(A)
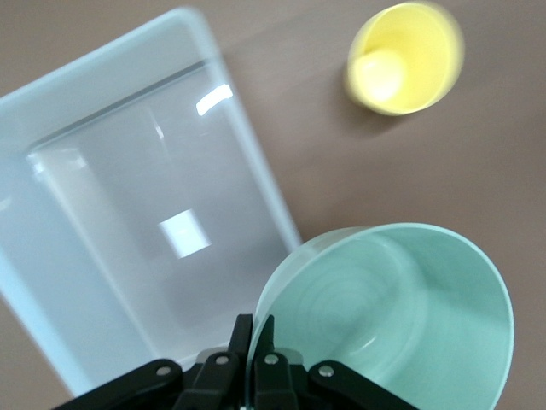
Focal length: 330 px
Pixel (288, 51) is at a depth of 31.7 cm.
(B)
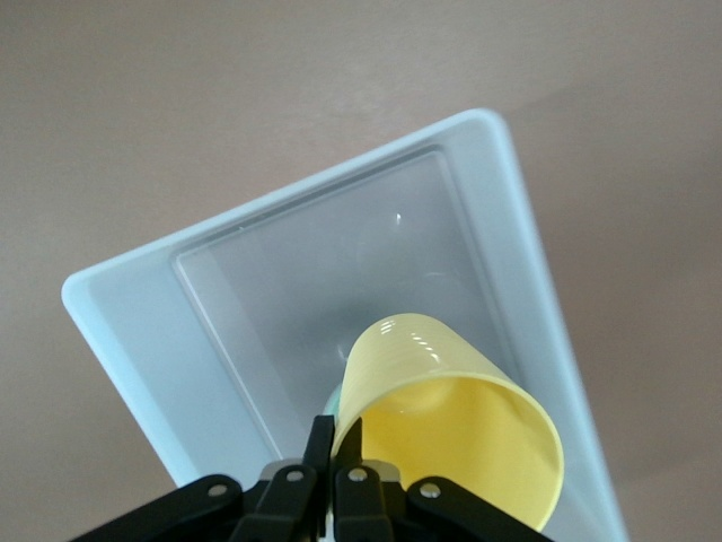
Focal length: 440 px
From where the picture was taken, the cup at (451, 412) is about 22.2 cm away.
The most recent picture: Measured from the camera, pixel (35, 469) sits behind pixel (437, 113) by 7.3 cm.
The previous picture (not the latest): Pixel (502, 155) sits 33.8 cm from the camera.
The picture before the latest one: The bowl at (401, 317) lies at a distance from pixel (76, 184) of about 33.7 cm.
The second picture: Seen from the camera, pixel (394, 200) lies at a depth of 31.7 cm.
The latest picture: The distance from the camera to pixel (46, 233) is 32.3 cm.
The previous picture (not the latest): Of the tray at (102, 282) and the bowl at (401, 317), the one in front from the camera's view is the bowl.
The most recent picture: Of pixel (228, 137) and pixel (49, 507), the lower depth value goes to pixel (228, 137).
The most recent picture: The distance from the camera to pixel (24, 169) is 31.1 cm.
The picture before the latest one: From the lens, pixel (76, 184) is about 34.9 cm away.
